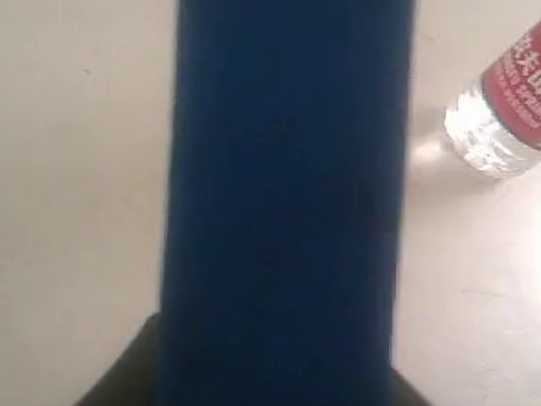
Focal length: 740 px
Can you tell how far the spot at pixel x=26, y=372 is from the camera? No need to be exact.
Approximately 0.26 m.
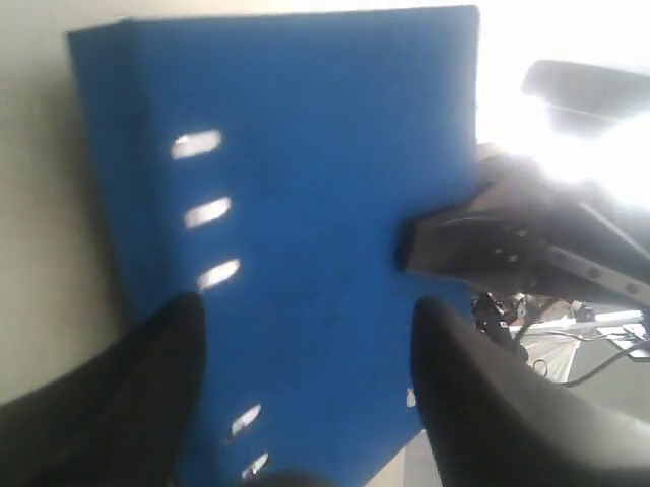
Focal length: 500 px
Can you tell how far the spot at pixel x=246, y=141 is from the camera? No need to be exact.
Approximately 0.14 m.
